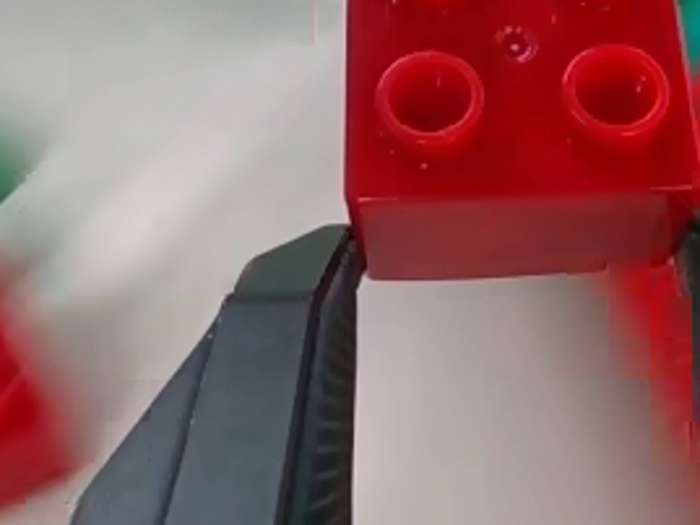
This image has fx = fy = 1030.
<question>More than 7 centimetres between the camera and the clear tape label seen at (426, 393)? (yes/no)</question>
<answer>not in the image</answer>
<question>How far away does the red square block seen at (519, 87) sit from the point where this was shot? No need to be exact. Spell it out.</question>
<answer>nine centimetres</answer>
